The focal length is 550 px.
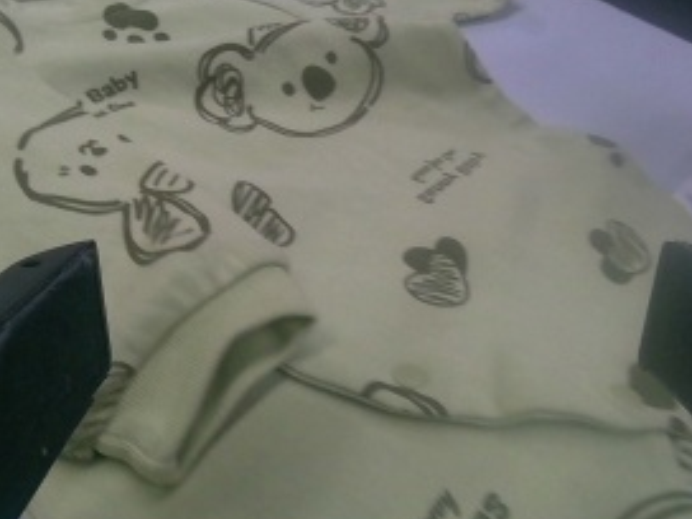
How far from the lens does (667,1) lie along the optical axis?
0.416 metres

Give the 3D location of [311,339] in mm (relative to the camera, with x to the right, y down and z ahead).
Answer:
(-10, 22, 154)

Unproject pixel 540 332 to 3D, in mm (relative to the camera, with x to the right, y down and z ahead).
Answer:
(61, 23, 177)

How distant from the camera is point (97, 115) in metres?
0.201

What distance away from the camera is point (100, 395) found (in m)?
0.121

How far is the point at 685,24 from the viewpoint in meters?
0.407

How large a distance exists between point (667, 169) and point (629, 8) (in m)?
0.208

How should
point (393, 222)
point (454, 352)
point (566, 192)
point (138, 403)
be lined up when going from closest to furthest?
point (138, 403)
point (454, 352)
point (393, 222)
point (566, 192)

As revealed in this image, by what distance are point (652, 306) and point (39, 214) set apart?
155 mm

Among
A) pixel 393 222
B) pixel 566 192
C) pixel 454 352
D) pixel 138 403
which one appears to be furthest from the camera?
pixel 566 192

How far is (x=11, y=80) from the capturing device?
0.644ft

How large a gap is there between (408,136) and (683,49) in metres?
0.263

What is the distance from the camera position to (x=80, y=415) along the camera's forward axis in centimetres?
7.9

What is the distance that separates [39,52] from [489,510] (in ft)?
0.761

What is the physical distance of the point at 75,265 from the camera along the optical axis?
0.079 metres

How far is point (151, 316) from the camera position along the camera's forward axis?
133mm

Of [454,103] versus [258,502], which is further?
[454,103]

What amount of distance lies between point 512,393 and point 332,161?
0.109 metres

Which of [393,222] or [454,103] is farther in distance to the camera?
[454,103]

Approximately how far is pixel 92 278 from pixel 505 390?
114 mm

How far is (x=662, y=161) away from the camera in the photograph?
0.922ft

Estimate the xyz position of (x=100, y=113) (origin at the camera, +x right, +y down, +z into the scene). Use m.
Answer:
(-0.094, -0.056, 0.205)

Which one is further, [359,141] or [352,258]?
[359,141]
